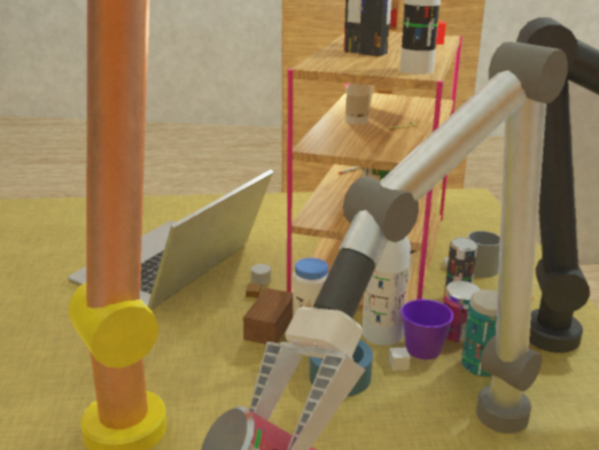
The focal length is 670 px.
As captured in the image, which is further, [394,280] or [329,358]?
[394,280]

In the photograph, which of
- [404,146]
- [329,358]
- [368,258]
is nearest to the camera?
[329,358]

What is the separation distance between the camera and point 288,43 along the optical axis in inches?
106.50

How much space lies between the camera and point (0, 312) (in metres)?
1.31

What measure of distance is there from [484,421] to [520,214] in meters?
0.36

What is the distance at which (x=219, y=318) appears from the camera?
1297 mm

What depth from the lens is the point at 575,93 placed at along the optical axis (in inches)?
99.43

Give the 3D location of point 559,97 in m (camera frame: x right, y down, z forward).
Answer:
(0.410, -0.202, 1.034)

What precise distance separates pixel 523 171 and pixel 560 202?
0.33 m

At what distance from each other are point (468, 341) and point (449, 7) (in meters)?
1.75

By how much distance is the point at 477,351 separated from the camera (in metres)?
1.12

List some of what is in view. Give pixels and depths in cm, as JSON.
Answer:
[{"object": "bottle", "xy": [387, 295], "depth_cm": 117.7}, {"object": "mug", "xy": [485, 254], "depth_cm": 142.7}, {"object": "laptop", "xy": [195, 242], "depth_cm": 131.9}, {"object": "cylinder", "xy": [261, 274], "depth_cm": 139.9}]

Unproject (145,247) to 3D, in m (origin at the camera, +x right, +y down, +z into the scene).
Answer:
(-0.353, 0.051, 1.541)

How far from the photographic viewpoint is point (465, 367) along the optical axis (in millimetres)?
1149

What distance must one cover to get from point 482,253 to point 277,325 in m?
0.50

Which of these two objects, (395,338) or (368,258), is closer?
(368,258)

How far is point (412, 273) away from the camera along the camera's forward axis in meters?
1.43

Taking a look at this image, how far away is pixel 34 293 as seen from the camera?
4.516 feet
